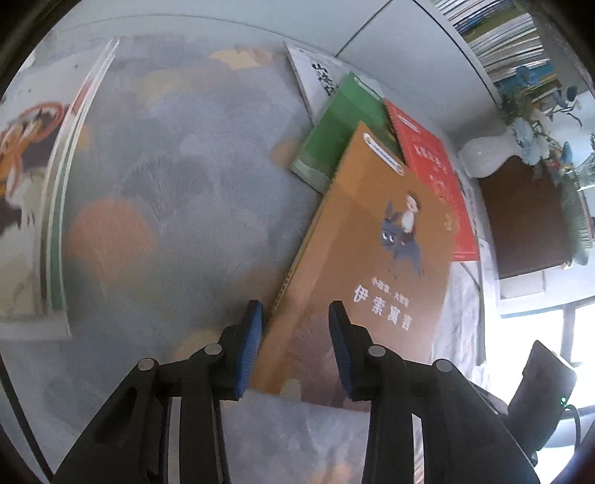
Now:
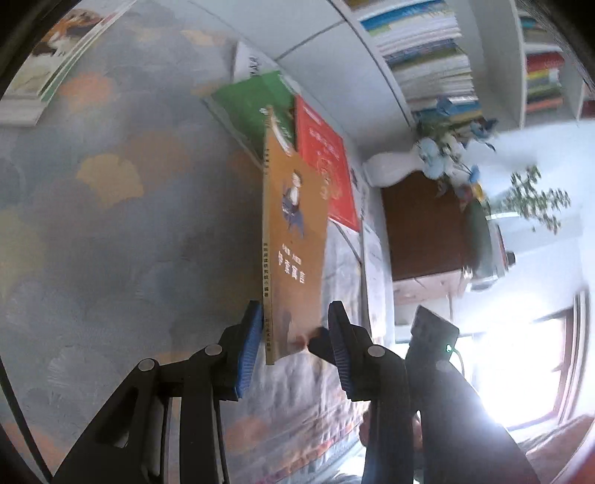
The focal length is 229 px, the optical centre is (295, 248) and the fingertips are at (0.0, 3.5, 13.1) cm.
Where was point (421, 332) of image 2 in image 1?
[535, 376]
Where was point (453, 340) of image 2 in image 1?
[568, 389]
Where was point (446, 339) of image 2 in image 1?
[561, 390]
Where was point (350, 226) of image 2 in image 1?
[473, 257]
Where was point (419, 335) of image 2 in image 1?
[533, 379]
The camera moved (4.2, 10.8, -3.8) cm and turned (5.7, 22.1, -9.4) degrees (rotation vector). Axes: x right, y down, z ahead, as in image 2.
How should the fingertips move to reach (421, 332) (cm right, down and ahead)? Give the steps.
In image 1: (535, 376)
Lens distortion: too large to triangulate
Depth: about 21.1 cm
Right of the camera: about 13.8 cm
Down from the camera: about 9.3 cm
Offset = (right, down, depth) - fingertips = (13.8, 9.3, 21.1) - (0.0, 3.5, 13.1) = (13.8, 5.8, 8.0) cm
Between the fingers? no
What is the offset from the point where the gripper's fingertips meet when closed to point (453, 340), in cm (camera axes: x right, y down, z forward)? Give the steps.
In image 1: (568, 389)
Lens distortion: too large to triangulate
Depth: about 16.5 cm
Right of the camera: about 15.0 cm
Down from the camera: about 8.7 cm
Offset = (right, down, depth) - fingertips = (15.0, 8.7, 16.5) - (0.0, 3.5, 13.1) = (15.0, 5.2, 3.4) cm
Between the fingers? no
